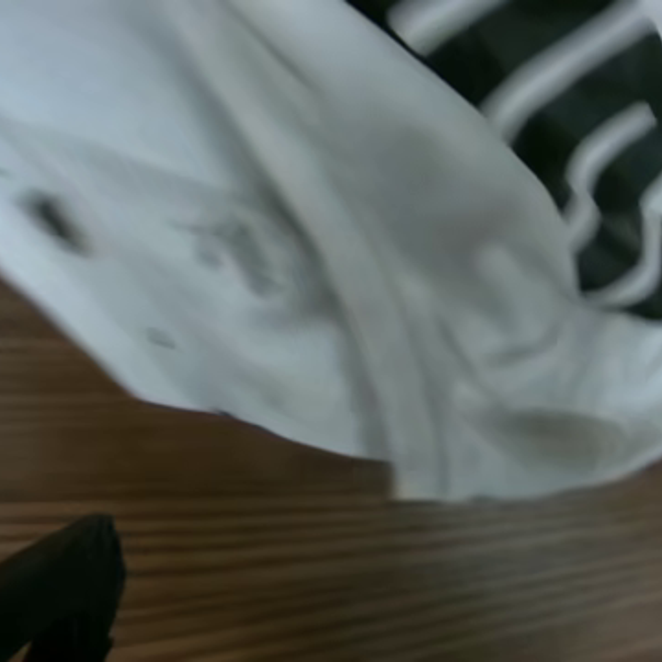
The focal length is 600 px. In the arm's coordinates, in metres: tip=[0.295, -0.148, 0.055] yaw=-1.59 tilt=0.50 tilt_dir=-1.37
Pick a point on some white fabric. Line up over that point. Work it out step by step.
White fabric: pixel (319, 287)
Going straight down, the gripper lands at: (278, 380)
Error right in the image ≈ 0.012 m
Error up in the image ≈ 0.023 m
Image right, in the arm's axes = (cos(yaw), sin(yaw)) = (cos(-1.59), sin(-1.59)) = (-0.019, -1.000)
Image up, in the arm's axes = (-sin(yaw), cos(yaw)) = (1.000, -0.019)
Move = error right × image right + error up × image up = 0.012 × (-0.019, -1.000) + 0.023 × (1.000, -0.019) = (0.023, -0.012) m
New position = tip + move = (0.295, -0.148) + (0.023, -0.012) = (0.318, -0.160) m
Distance to move = √(0.023² + (-0.012)²) = 0.026 m
Already lined up (within 0.02 m)? 0.026 ≥ 0.02, so no
